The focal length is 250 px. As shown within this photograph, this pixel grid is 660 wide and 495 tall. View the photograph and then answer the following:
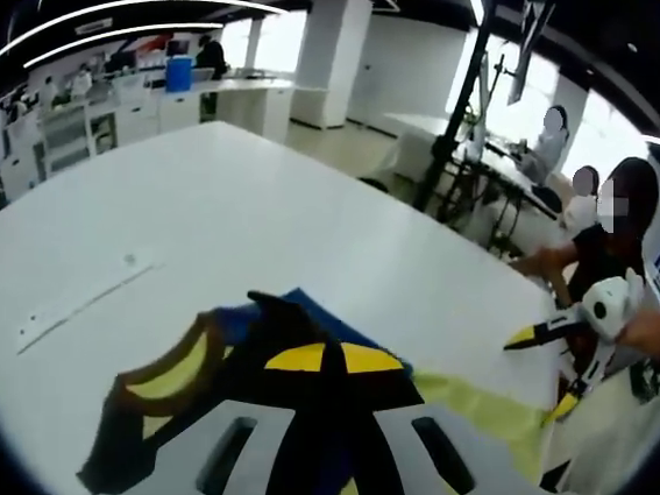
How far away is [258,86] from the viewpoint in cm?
212.3

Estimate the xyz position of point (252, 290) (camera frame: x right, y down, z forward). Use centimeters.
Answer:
(-8.8, 4.9, 26.7)

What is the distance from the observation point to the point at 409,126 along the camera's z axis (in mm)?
1689

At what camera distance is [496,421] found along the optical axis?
177 mm

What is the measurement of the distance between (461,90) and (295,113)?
376.6cm

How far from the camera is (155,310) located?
21.6cm

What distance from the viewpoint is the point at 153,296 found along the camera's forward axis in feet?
0.74

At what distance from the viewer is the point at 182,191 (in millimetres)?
392

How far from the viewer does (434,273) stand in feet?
1.16

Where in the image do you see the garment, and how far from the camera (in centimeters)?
(190, 369), 17.9 centimeters

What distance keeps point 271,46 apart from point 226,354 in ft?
18.89

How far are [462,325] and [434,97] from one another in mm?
4357

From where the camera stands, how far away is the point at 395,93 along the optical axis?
3.69m

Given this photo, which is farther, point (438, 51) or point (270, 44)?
point (270, 44)

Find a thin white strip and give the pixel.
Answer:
[79, 304]

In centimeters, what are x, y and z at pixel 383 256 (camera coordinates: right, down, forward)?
(7.9, 1.4, 36.0)

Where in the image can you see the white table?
(240, 211)

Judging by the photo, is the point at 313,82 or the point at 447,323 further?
the point at 313,82

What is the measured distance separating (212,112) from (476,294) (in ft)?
12.33

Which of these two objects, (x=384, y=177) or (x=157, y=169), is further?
(x=384, y=177)
